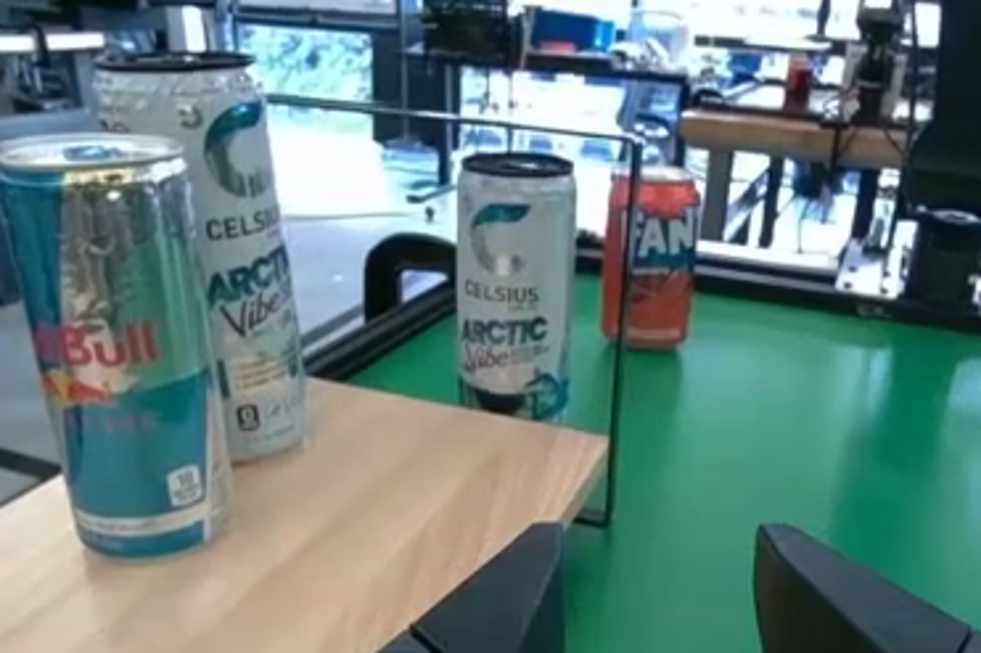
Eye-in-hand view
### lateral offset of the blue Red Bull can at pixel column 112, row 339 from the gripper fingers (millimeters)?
159 mm to the left or so.

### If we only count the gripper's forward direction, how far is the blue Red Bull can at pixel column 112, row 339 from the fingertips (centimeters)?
Roughly 16.3 cm ahead of the tips.

